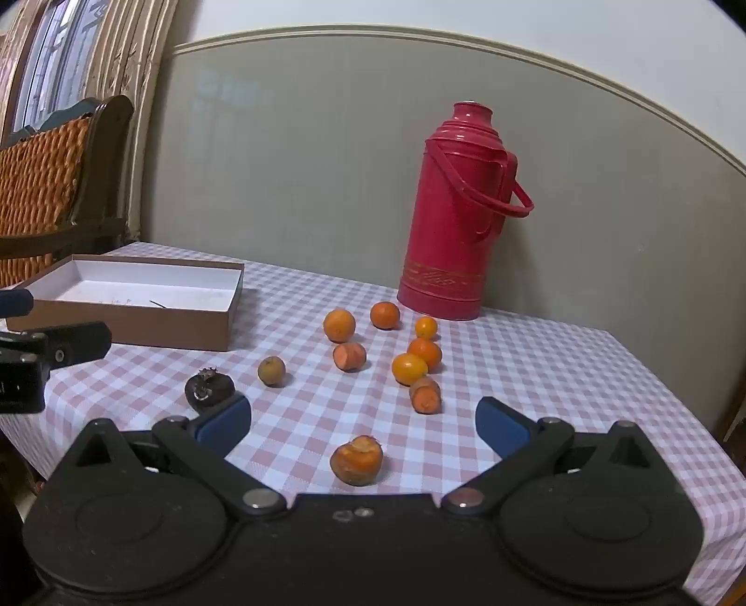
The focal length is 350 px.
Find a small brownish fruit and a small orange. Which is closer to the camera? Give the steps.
Small brownish fruit: pixel (355, 461), depth ≈ 20.9 cm
Small orange: pixel (408, 367), depth ≈ 34.4 cm
Compare the depths: 20.9 < 34.4
Answer: small brownish fruit
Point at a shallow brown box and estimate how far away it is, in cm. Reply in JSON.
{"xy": [97, 287], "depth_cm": 44.2}
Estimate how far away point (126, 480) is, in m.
0.051
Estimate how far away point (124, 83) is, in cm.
61.7
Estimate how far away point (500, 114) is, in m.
0.576
